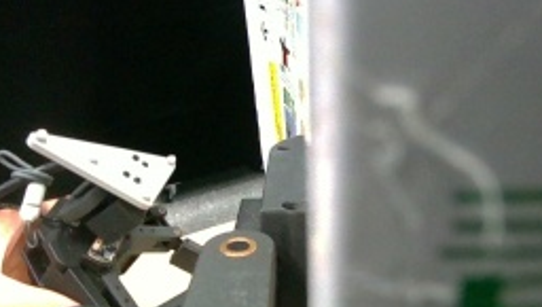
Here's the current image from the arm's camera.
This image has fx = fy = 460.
Would you say the spot at pixel [94, 92] sits under 0.7 m away from the camera? Return a boolean. -> False
What distance separates the spot at pixel [202, 9] from the camera? Measure in meters. Reply in plain English. -> In camera coordinates, the spot at pixel [202, 9] has a depth of 1.28 m.
I need to know: is the spot at pixel [123, 92] over 2.4 m from the camera? Return a boolean. -> False
Give me the range from the camera to the spot at pixel [132, 111]. Measure in meters. Reply in plain English. -> The picture puts the spot at pixel [132, 111] at a depth of 1.31 m.
What's the distance between the spot at pixel [195, 17] and the spot at pixel [68, 24]? Measure in meters. Reply in plain English. -> The segment joining the spot at pixel [195, 17] and the spot at pixel [68, 24] has a length of 0.32 m.
Report the depth value at the spot at pixel [195, 17]. Measure in meters. Reply in plain English. -> From where the picture was taken, the spot at pixel [195, 17] is about 1.28 m away.
How far is the spot at pixel [94, 92] from the spot at pixel [132, 111]? Measure in meters. Reply in plain English. -> The 3D distance between the spot at pixel [94, 92] and the spot at pixel [132, 111] comes to 0.12 m.
